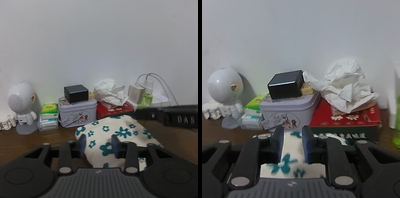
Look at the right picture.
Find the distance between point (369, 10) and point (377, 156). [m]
about 0.240 m
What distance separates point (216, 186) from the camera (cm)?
about 5.1 cm
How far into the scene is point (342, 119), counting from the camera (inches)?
about 10.2 in
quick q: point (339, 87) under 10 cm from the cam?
no
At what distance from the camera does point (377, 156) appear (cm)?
about 7.8 cm
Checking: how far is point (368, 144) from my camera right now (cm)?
about 8.7 cm
